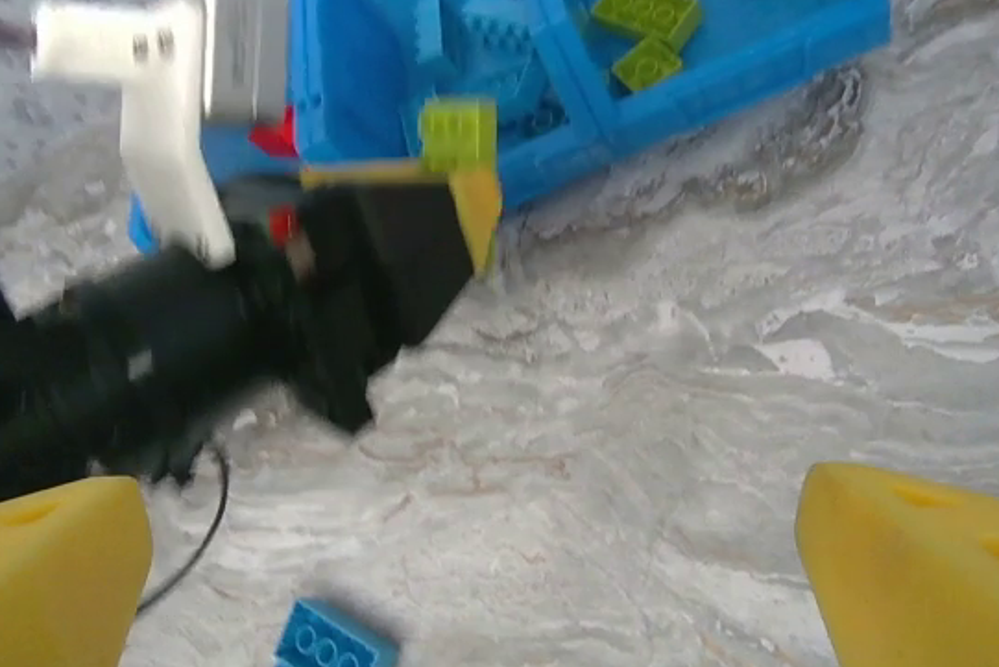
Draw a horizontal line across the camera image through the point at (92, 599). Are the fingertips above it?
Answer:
yes
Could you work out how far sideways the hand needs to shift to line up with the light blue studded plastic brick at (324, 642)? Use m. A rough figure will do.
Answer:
0.08 metres left
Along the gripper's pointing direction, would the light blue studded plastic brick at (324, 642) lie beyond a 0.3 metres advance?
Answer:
no
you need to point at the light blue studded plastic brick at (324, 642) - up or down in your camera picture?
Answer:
down
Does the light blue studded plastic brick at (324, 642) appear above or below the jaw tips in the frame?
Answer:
below
